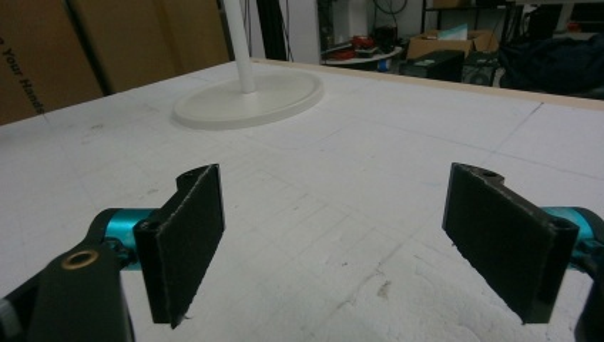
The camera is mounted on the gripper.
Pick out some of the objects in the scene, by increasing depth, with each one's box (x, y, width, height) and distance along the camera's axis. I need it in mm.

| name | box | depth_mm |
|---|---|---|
| white round-base stand | [174, 0, 149, 130] | 404 |
| black bag | [499, 33, 105, 61] | 857 |
| brown cardboard box | [0, 0, 103, 124] | 1408 |
| brown cardboard box | [68, 0, 160, 93] | 1690 |
| brown cardboard box | [406, 30, 93, 28] | 2150 |

